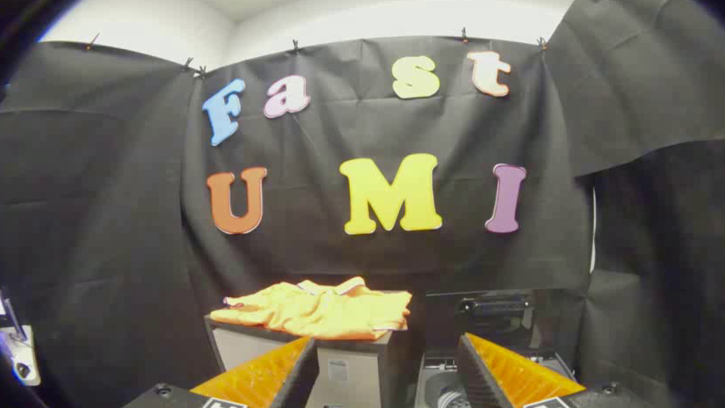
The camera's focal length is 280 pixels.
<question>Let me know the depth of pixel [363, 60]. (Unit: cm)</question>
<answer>It's 109.8 centimetres away.</answer>
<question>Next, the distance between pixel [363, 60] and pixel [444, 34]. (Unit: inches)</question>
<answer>The distance is about 16.3 inches.</answer>
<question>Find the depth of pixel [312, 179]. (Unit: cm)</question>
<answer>111.8 centimetres, roughly.</answer>
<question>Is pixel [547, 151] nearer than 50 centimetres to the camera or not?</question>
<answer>Nope.</answer>
